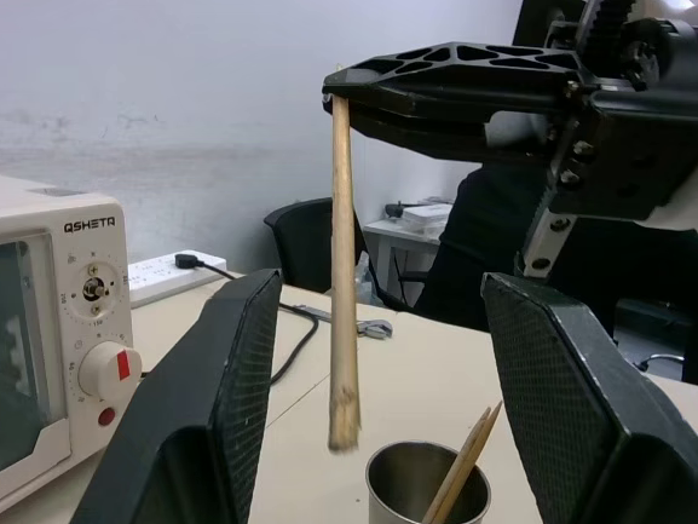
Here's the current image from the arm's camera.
How far away from the viewer does pixel [633, 98] sit? (Unit: inches) Leave out the unit.
Answer: 4.8
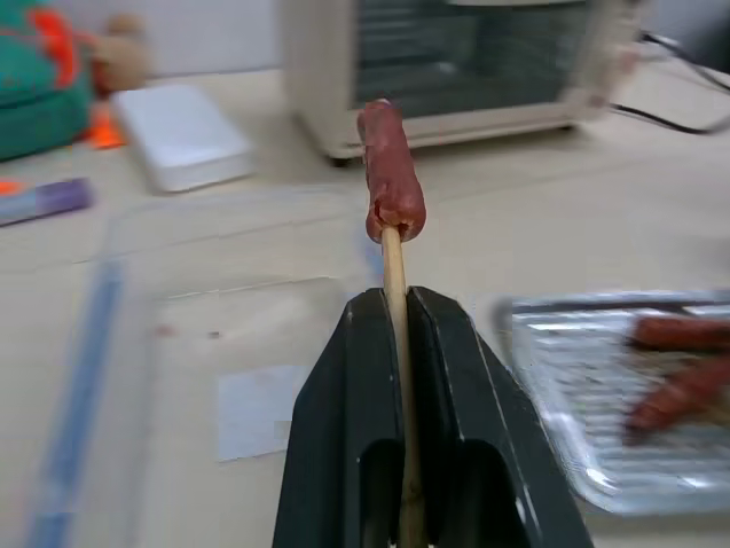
How far away from the viewer does pixel [249, 382] sit? (Unit: inches) Leave out the unit.
Answer: 9.2
